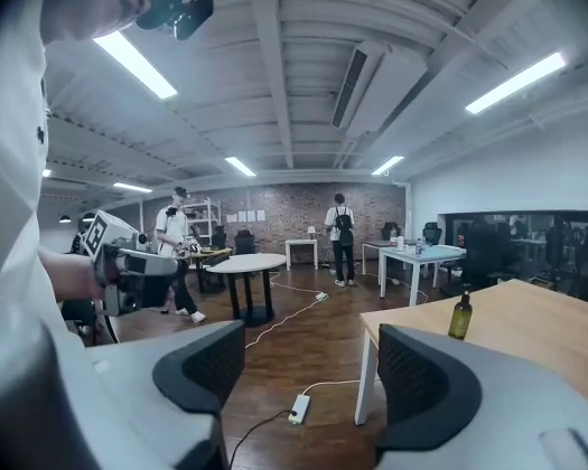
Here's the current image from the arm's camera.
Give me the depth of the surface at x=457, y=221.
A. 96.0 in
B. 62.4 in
A
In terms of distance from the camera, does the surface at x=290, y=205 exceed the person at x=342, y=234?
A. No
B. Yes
B
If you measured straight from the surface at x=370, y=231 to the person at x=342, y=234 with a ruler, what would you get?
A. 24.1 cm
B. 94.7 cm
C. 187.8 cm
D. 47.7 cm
C
